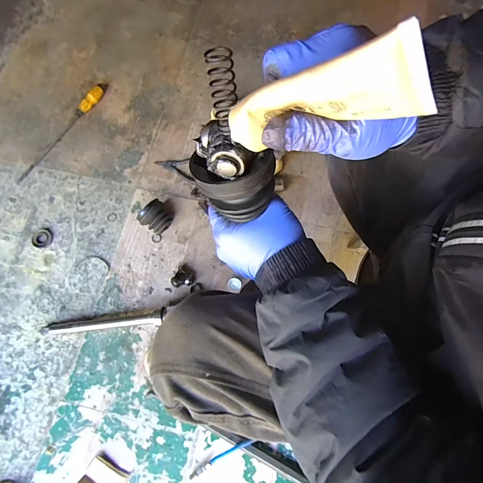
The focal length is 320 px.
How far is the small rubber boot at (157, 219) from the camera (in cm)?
90.7
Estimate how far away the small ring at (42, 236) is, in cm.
93.7
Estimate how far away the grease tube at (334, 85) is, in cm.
20.2
